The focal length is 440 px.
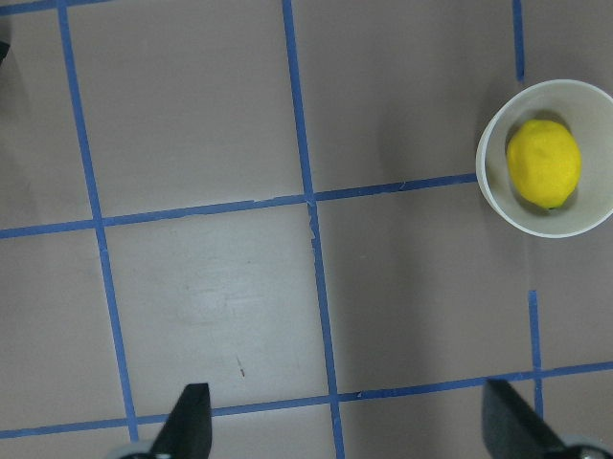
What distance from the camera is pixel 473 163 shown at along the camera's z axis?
49.4cm

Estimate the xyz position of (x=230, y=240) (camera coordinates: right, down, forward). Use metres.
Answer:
(-0.089, 0.010, 0.502)

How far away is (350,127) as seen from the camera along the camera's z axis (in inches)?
19.20

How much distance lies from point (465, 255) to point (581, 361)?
190mm

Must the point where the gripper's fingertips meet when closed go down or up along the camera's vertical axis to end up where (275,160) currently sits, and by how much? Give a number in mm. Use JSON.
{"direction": "up", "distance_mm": 136}

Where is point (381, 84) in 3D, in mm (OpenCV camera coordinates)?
(79, -160, 482)

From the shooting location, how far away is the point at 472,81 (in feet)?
1.58

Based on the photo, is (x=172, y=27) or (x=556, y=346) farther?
(x=556, y=346)

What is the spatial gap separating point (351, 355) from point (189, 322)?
0.19 m

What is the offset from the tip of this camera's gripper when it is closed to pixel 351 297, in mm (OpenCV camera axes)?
(37, 19, 350)

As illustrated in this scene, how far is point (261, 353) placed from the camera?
20.41 inches

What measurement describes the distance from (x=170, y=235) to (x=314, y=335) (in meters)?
0.20

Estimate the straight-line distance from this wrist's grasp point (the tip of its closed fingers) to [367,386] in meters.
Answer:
0.39

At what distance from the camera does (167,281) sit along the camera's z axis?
50.8 cm

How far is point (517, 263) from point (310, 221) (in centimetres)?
24.1

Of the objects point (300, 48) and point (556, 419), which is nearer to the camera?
point (300, 48)

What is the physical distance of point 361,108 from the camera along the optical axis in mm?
485

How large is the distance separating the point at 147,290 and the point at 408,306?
0.30 metres

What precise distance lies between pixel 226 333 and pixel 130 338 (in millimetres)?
112

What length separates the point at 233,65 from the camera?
1.573 feet

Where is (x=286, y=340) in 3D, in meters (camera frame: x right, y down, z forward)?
(-0.026, 0.128, 0.517)

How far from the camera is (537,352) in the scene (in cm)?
51.9

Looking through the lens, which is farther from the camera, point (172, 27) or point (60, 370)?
point (60, 370)

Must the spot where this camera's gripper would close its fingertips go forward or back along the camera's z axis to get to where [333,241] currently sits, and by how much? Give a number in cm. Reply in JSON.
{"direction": "forward", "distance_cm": 34.3}

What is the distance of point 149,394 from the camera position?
1.721ft
